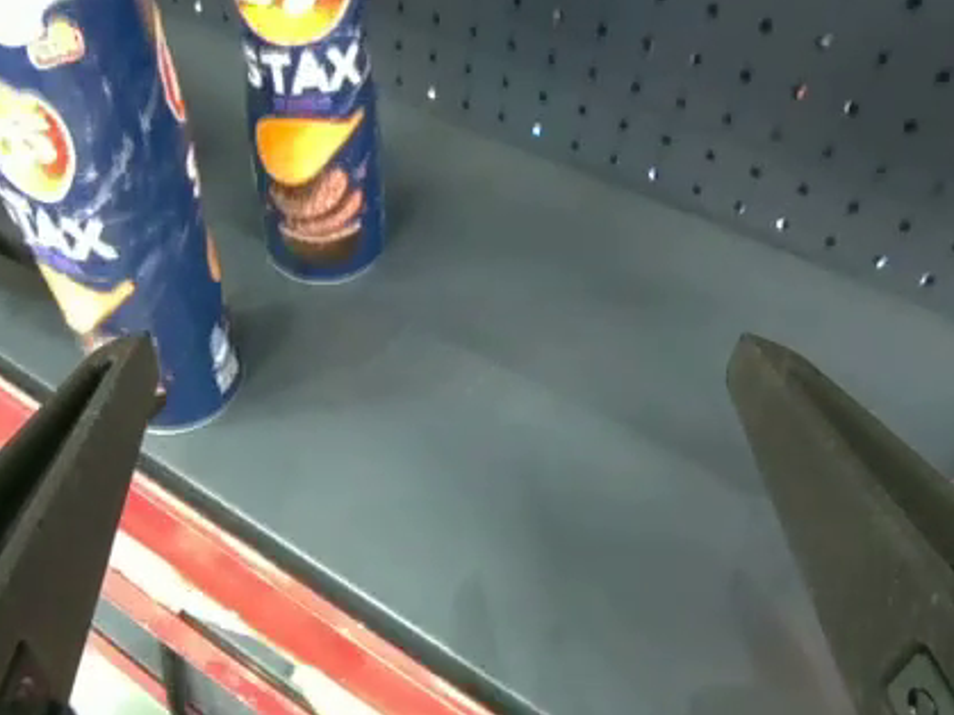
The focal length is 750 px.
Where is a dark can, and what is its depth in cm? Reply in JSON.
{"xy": [301, 7], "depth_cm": 26.5}
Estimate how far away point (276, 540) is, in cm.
30.7
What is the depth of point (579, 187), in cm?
44.0
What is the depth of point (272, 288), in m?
0.391
